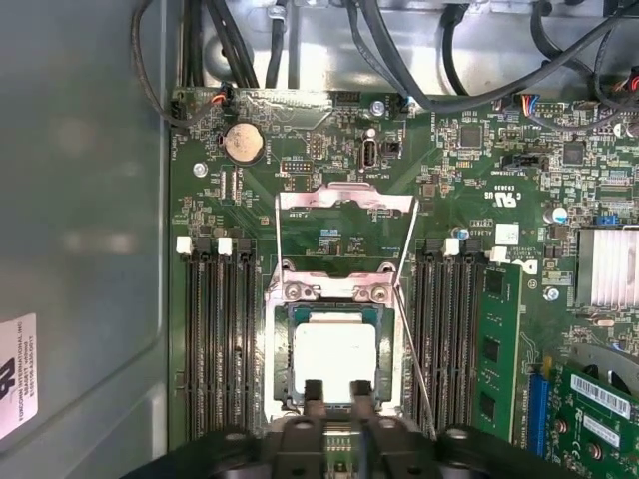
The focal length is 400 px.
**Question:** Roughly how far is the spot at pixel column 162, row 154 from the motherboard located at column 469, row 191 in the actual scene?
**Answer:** 166 mm

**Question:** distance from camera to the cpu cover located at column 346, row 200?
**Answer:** 210 mm

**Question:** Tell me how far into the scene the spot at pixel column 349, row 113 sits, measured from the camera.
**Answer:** 214 mm

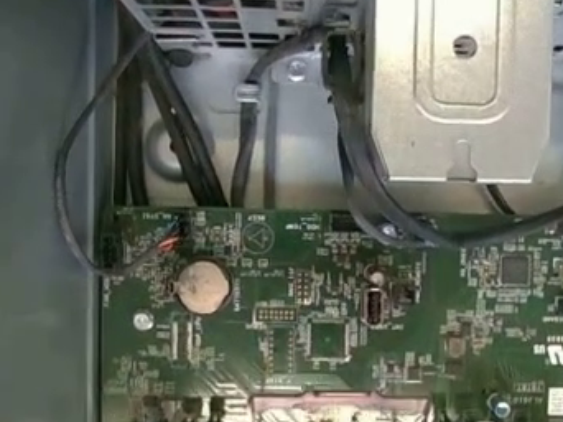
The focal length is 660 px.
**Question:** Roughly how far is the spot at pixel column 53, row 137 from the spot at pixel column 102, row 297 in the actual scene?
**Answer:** 73 mm

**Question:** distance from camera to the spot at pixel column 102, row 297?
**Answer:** 258 mm

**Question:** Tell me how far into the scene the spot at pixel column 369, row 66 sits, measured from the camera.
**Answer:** 179 mm

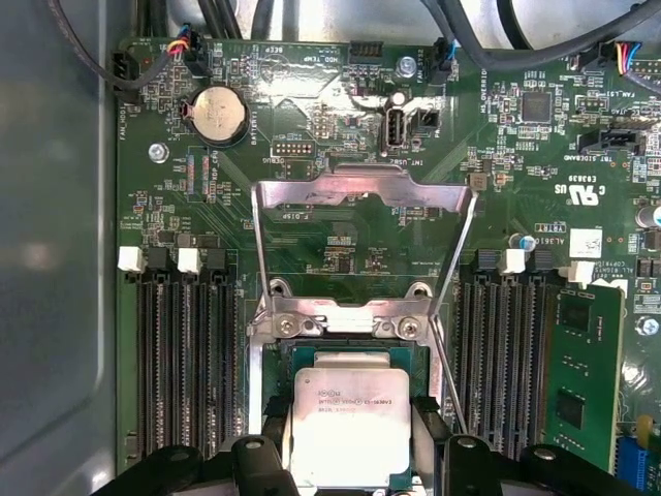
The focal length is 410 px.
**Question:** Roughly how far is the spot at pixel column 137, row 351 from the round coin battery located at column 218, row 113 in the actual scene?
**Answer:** 96 mm

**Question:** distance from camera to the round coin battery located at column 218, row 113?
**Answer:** 151 mm

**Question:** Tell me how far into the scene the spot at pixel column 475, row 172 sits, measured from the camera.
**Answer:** 160 mm

